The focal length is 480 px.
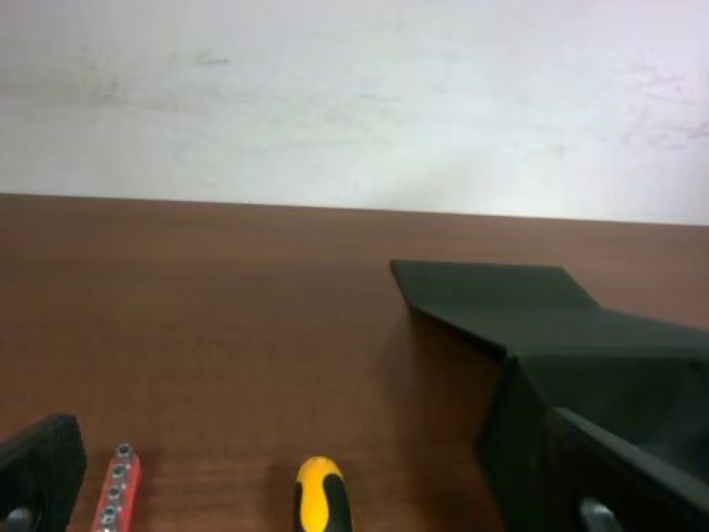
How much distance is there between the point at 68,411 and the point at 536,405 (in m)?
0.284

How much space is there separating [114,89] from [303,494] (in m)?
0.488

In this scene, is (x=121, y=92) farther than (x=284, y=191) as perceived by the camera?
No

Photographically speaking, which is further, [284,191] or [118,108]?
[284,191]

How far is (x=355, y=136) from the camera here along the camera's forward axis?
0.602m

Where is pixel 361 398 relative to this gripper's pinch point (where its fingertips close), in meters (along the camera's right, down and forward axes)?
(0.013, 0.061, 0.252)

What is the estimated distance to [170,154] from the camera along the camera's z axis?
0.569 meters

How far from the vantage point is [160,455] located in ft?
0.911

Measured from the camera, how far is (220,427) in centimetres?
30.4

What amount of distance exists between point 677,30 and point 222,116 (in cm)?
55.9

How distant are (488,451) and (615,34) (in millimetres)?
542

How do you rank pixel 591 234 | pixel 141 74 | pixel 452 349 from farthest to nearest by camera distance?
pixel 591 234 → pixel 141 74 → pixel 452 349

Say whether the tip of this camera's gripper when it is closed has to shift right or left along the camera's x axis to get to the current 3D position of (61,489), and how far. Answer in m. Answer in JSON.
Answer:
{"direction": "left", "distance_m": 0.045}

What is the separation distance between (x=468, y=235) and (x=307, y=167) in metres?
0.222

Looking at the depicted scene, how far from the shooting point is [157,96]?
533 mm

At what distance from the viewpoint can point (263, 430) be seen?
30.7 cm

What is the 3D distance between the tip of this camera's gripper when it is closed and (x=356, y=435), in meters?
0.234

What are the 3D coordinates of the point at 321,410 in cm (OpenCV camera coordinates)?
(-2.4, 9.9, 33.0)

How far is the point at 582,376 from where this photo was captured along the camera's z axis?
11.59 inches

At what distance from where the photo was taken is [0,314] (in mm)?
362

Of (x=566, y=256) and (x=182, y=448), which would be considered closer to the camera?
(x=182, y=448)

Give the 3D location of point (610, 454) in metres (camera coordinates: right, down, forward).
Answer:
(0.039, 0.029, 0.077)

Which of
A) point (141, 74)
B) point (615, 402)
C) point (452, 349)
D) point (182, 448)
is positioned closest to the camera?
point (182, 448)

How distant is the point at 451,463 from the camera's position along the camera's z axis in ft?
1.015

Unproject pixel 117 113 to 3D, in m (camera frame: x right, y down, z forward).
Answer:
(-0.276, -0.178, 0.534)

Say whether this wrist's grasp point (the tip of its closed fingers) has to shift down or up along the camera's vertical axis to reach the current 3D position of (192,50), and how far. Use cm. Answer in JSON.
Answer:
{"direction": "up", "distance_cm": 27.3}

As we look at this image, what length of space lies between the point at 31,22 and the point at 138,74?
0.372ft
